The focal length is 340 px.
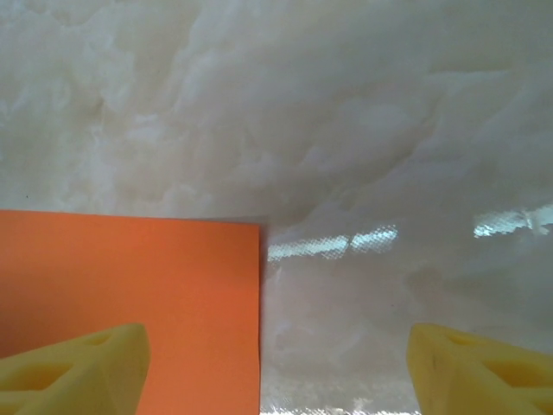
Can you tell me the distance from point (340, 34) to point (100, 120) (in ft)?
0.394

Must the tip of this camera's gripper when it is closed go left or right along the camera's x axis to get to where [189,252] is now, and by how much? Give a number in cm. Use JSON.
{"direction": "left", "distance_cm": 3.8}

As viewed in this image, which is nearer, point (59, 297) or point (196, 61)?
point (196, 61)

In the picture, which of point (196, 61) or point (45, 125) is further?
point (45, 125)

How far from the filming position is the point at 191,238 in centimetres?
14.5

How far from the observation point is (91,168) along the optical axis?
0.169 metres

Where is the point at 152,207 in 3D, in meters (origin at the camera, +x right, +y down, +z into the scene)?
(-0.057, -0.002, 0.155)

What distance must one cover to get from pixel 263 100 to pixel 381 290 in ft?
0.277

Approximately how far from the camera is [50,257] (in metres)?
0.177

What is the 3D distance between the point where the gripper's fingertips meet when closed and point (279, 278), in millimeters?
40

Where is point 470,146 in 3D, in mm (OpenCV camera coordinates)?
(62, -21, 108)

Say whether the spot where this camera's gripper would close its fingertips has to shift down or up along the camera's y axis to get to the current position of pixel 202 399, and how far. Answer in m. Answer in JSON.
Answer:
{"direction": "down", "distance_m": 0.044}

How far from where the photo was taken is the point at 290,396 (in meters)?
0.130

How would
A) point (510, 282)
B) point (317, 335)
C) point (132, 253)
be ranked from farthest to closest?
point (132, 253), point (317, 335), point (510, 282)

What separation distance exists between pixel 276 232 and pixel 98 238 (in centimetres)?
9.3

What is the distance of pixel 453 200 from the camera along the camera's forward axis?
110 mm

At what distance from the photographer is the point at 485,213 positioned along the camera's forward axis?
107 mm

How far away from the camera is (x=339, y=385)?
12.4 cm

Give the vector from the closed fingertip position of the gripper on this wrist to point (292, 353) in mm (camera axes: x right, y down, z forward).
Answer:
(5, 19, 37)

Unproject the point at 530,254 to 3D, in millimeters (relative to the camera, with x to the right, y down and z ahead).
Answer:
(77, 13, 102)

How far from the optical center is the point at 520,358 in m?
0.069

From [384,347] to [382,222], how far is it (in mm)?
43

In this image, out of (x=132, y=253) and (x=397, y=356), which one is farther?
(x=132, y=253)

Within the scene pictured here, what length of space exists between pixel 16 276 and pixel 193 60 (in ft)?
0.505

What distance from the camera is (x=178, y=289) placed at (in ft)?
0.480

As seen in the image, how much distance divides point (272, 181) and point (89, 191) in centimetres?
9.9

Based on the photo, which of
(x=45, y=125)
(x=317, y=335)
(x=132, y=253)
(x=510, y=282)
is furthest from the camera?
(x=45, y=125)
